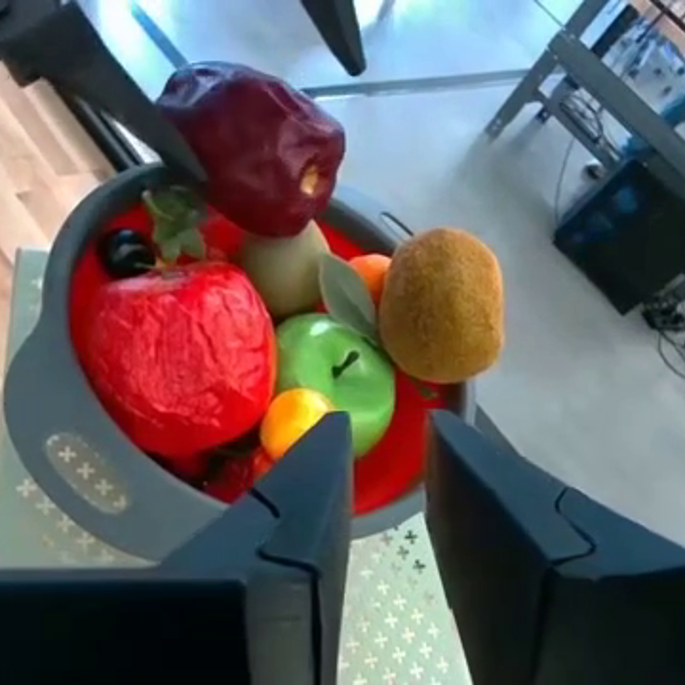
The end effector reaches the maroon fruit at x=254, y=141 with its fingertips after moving 1.8 inches left, 1.7 inches up and 6.2 inches forward.
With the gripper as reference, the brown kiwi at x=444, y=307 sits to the right.
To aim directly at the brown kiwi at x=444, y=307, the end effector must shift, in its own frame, down.
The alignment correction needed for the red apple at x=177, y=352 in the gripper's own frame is 2.7 inches left and 1.0 inches down.
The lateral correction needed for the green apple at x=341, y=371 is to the left.
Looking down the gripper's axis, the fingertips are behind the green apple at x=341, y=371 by 6.6 inches.
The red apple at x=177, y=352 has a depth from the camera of 8.6 inches.
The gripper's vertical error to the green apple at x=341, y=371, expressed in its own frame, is 2.3 inches down.
